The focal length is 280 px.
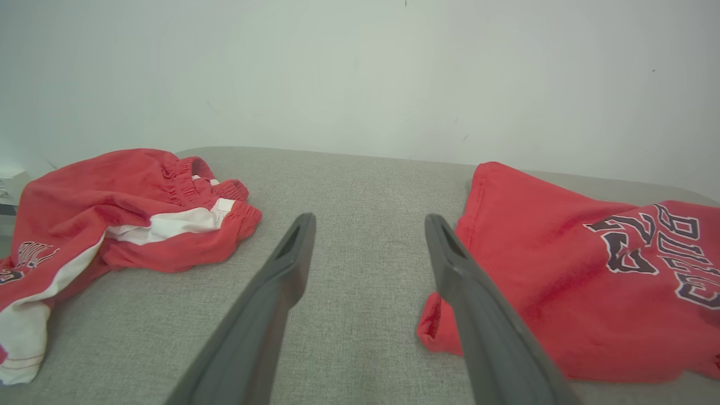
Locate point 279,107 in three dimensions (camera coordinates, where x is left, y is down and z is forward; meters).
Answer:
(0.181, -0.239, 0.602)

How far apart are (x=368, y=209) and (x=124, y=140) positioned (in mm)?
690

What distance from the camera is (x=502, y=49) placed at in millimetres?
546

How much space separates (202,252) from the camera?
8.59 inches

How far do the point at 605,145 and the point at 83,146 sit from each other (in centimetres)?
130.4

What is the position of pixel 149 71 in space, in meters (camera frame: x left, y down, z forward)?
(0.452, -0.306, 0.557)

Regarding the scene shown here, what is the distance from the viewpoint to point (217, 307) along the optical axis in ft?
0.67

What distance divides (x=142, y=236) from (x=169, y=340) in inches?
3.80

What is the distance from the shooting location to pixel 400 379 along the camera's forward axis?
17.5cm

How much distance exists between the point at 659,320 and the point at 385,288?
216mm

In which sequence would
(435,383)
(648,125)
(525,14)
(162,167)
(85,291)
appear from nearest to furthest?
(435,383) → (85,291) → (162,167) → (525,14) → (648,125)

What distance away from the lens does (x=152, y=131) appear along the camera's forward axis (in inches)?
24.61

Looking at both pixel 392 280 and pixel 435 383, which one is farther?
pixel 392 280

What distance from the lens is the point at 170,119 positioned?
61.2cm

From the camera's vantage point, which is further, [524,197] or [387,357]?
[524,197]

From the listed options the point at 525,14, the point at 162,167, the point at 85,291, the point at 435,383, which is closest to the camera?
the point at 435,383

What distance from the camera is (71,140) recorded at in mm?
631

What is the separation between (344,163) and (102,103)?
2.004 ft

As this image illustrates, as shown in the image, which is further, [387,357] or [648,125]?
[648,125]

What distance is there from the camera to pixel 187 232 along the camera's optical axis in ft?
0.71

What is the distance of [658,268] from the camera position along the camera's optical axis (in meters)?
0.23

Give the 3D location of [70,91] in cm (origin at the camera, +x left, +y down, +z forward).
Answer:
(65.9, -27.6, 57.1)

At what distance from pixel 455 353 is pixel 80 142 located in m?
0.92
